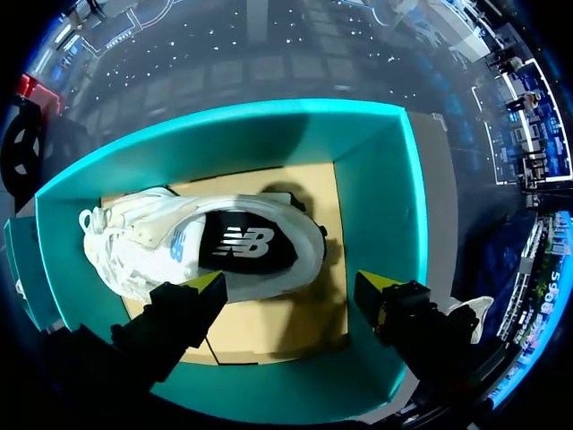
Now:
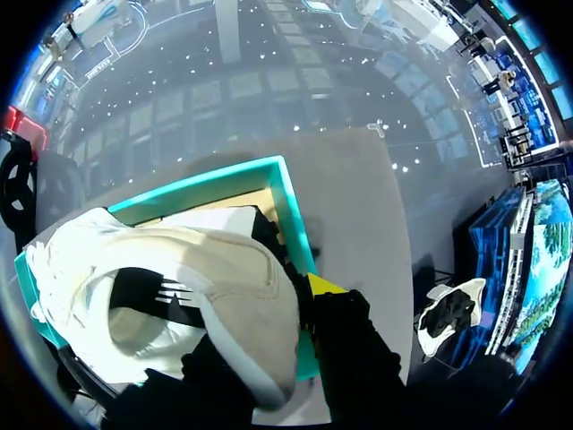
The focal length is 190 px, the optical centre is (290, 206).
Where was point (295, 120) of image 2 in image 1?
hidden
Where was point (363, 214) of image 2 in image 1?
hidden
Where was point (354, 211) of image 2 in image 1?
hidden
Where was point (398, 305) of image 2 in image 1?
hidden
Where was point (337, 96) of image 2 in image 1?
[363, 91]
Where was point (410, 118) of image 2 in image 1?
hidden
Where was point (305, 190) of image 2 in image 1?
hidden
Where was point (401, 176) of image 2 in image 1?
hidden
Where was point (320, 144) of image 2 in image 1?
hidden
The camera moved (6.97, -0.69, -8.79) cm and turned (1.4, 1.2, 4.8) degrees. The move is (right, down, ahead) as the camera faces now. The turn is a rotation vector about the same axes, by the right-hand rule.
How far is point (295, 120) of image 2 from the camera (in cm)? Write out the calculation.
Same point in image 1: hidden, so can't triangulate
Depth ≈ 104.8 cm
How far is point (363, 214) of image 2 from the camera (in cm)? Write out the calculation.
Same point in image 1: hidden, so can't triangulate
Depth ≈ 36.7 cm
